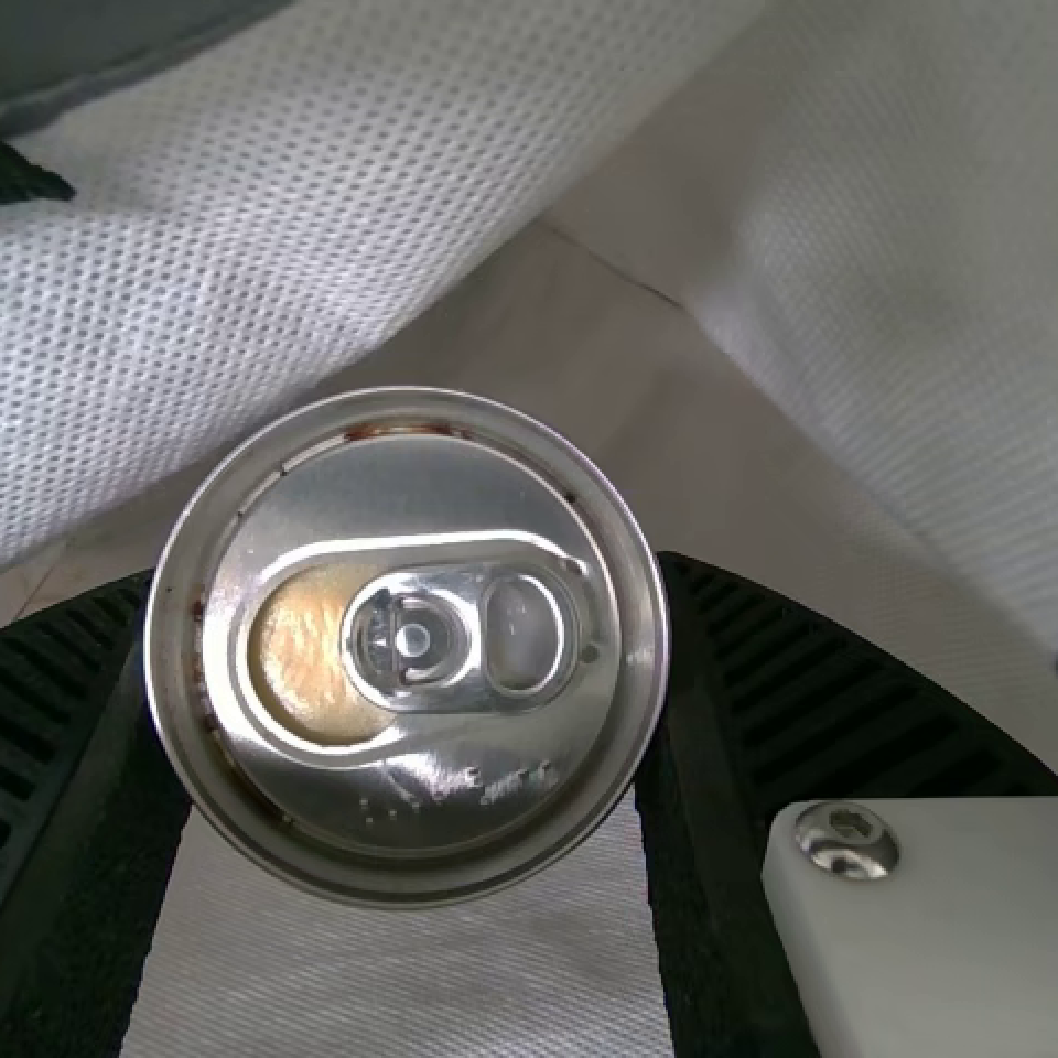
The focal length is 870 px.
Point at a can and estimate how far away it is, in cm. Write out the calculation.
Position in the image: (415, 748)
Edges: (144, 646), (668, 646)
Size in the image = 668 − 144 = 524 px
Actual size ≈ 5.5 cm
Depth = focal length × actual size ÷ size in the image = 870 × 5.5 ÷ 524 = 9.1 cm
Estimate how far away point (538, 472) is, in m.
0.093
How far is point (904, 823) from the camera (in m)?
0.066
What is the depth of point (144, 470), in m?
0.096
